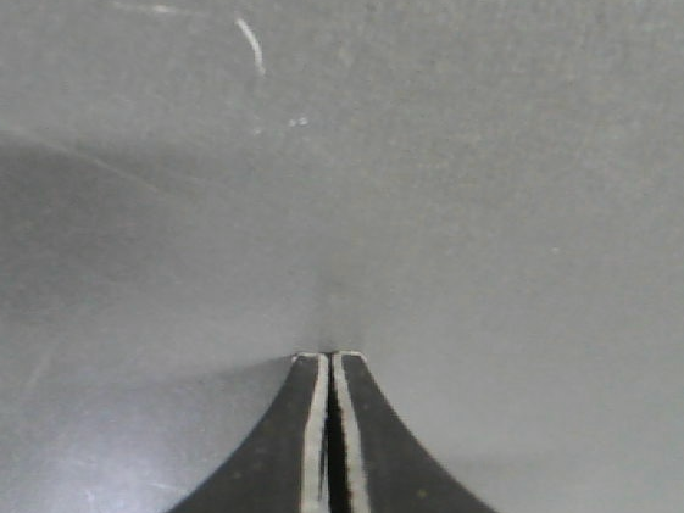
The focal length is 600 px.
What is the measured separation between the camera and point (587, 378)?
0.136 m

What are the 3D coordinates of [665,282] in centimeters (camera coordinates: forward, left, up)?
(12.1, -6.4, -0.5)

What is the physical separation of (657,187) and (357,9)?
62 millimetres

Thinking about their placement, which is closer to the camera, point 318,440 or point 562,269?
point 318,440

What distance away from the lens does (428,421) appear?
0.140 meters

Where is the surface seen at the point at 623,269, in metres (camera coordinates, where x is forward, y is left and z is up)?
(0.117, -0.054, -0.003)

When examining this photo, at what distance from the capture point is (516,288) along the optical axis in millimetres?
117

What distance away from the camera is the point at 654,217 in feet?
0.362

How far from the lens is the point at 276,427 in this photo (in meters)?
0.088

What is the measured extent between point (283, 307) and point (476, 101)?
4.9 centimetres

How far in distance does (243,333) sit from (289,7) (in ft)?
0.196

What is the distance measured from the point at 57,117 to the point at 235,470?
0.173 feet

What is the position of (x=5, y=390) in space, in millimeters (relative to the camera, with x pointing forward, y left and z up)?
(112, 62, -25)

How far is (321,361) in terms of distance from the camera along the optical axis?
112 mm

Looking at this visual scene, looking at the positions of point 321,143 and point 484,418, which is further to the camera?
point 484,418

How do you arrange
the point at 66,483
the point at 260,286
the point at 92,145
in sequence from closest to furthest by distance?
the point at 92,145
the point at 260,286
the point at 66,483

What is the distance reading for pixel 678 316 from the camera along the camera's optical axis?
0.421ft

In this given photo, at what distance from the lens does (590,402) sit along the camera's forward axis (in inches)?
5.61

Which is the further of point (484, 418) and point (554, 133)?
point (484, 418)

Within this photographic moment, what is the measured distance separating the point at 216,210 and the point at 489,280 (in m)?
0.053

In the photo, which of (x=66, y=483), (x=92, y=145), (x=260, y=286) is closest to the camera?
(x=92, y=145)

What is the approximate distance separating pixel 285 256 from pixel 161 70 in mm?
37

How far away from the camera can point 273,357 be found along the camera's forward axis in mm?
116
